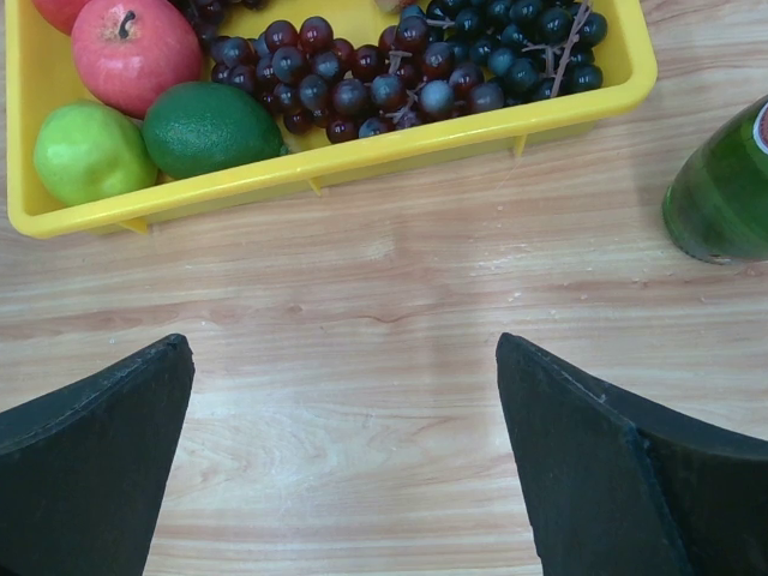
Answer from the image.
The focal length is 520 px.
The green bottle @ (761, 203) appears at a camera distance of 8.2 inches.
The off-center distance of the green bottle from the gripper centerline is 7.0 inches right.
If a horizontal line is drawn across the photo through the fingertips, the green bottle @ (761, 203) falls above it.
